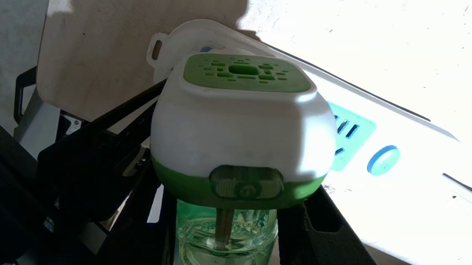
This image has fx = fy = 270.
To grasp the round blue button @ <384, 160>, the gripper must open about 2.0 centimeters.
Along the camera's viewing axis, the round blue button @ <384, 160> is 15.6 centimeters out.
